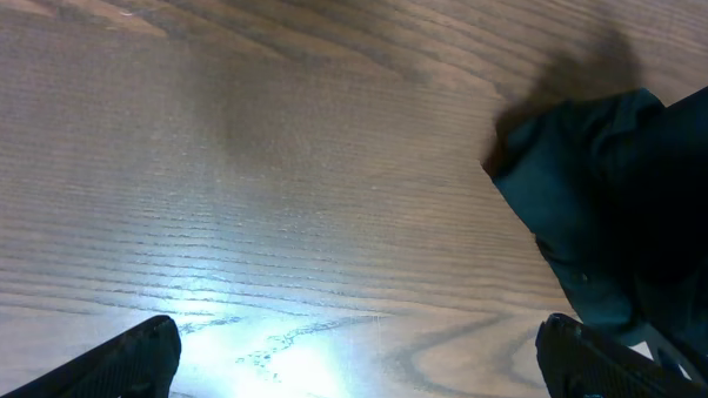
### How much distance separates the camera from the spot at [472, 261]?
31.3 cm

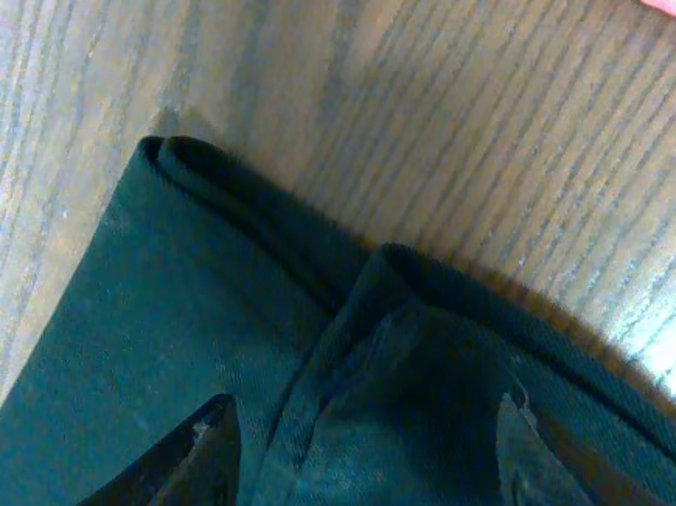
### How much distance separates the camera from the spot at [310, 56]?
12.3 cm

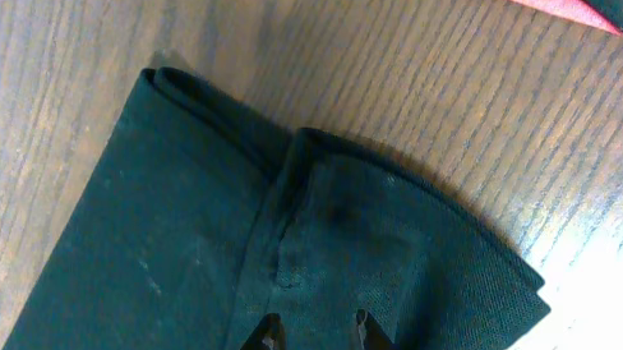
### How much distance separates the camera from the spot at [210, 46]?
16.6 cm

